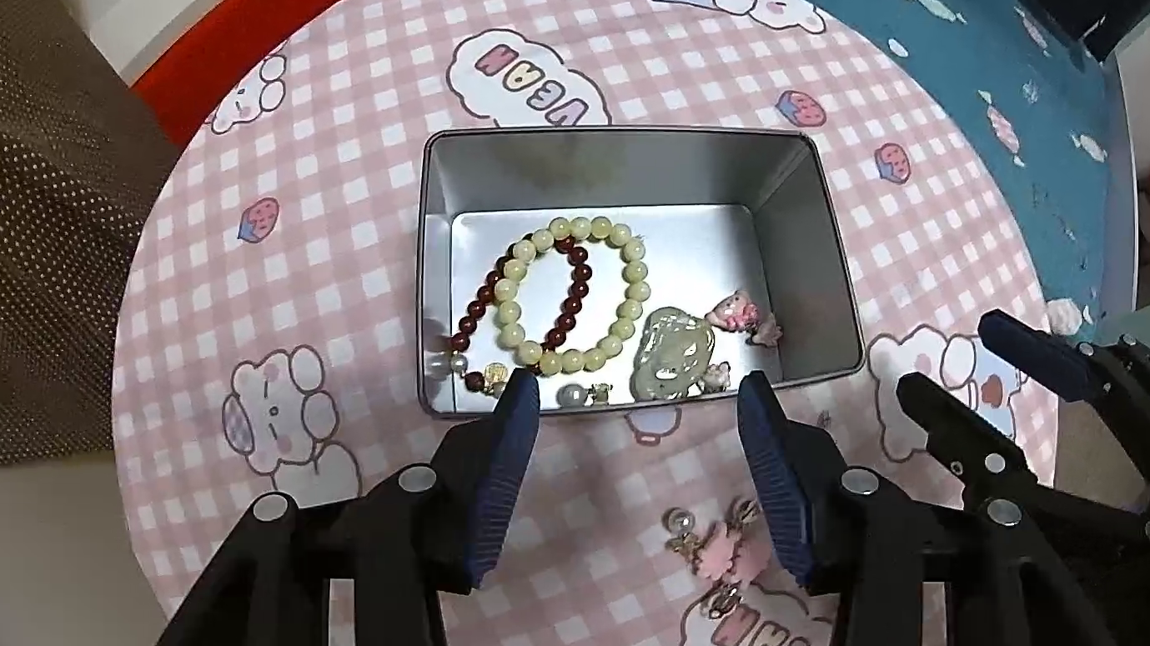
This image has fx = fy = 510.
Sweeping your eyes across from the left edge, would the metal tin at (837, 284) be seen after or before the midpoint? after
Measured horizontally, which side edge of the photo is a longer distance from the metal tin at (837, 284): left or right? left
